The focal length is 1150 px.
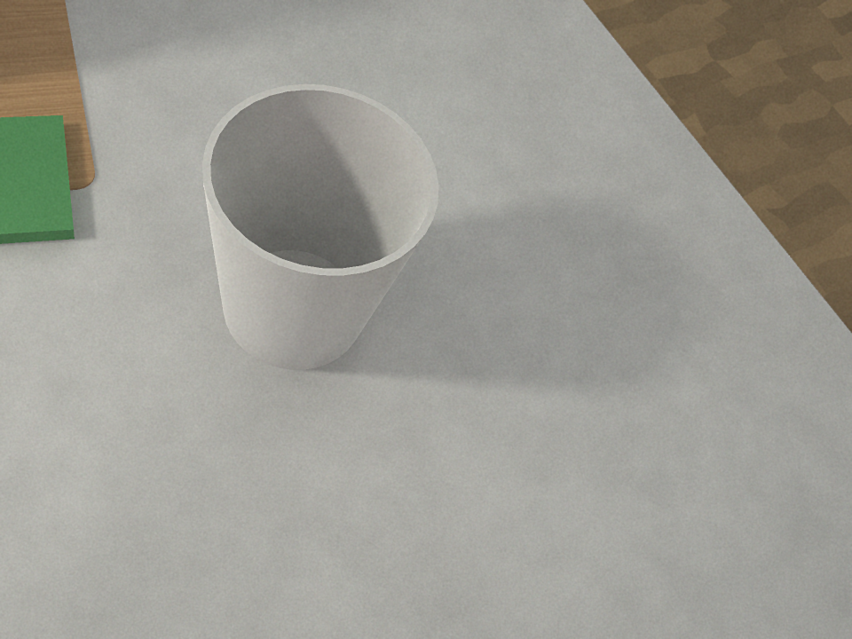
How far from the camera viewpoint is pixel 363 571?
46.1 cm

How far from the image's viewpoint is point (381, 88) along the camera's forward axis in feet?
1.943

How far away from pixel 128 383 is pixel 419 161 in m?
0.153

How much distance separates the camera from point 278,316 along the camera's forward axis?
450 mm

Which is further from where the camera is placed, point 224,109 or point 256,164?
point 224,109

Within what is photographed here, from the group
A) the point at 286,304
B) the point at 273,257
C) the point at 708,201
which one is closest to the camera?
the point at 273,257

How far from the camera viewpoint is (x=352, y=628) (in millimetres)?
448

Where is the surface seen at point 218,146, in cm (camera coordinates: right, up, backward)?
(-7.8, 6.5, -43.6)

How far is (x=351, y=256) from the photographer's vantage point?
516mm

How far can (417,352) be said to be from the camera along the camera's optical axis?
517mm

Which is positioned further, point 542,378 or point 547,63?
point 547,63

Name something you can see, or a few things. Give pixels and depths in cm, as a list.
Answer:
- cup (314, 211): 50.7 cm

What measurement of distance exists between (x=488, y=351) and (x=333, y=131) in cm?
12.5

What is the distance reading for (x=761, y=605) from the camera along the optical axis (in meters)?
0.490

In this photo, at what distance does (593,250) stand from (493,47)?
135 mm

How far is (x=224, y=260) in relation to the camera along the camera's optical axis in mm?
441

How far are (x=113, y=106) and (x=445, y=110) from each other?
16.5cm

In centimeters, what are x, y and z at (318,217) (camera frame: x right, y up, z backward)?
(-4.8, 4.5, -50.9)
